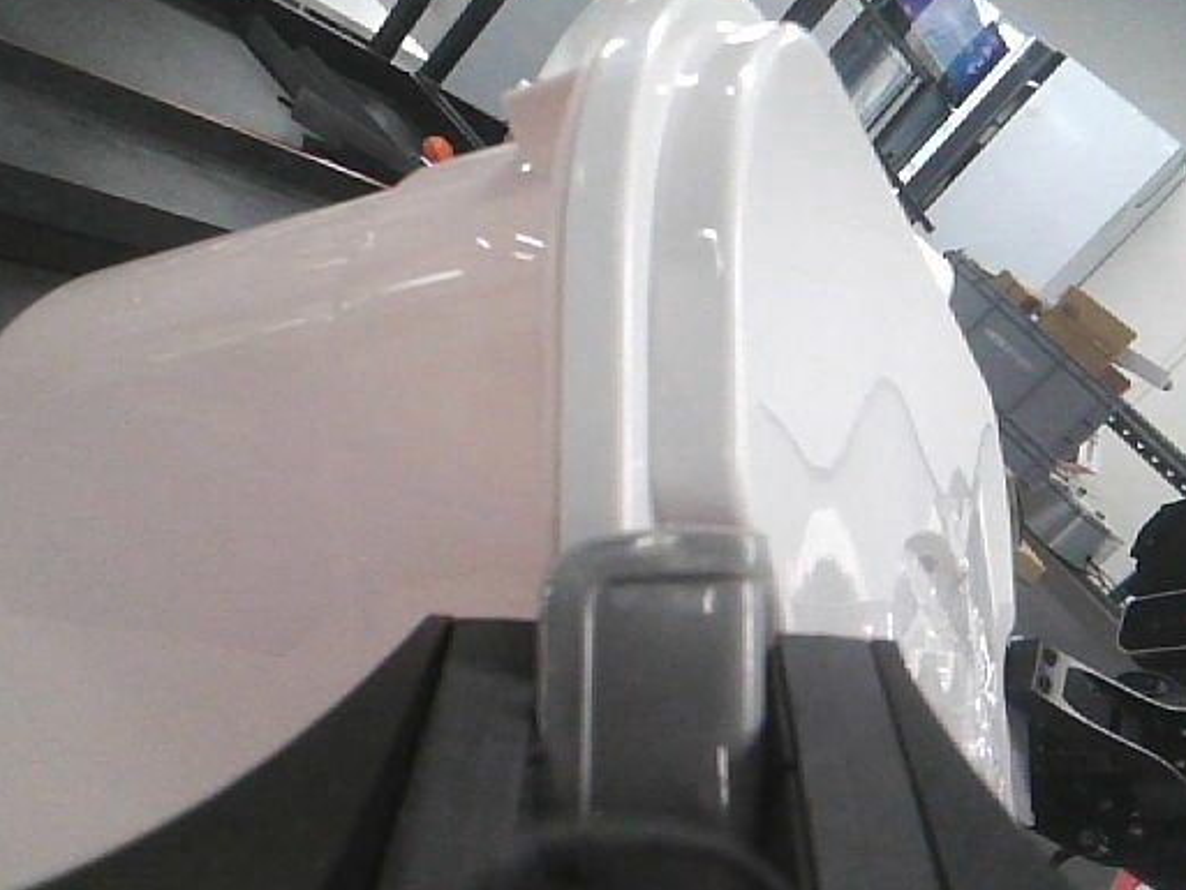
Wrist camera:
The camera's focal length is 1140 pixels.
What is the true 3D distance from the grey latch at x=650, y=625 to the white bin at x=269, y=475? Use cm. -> A string stretched from the grey latch at x=650, y=625 to the white bin at x=269, y=475 would measure 7.6 cm.
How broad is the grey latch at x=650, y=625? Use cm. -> Edge to edge, the grey latch at x=650, y=625 spans 1.9 cm.
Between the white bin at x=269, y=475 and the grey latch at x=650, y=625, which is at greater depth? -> Of the white bin at x=269, y=475 and the grey latch at x=650, y=625, the one with the larger depth is the white bin.
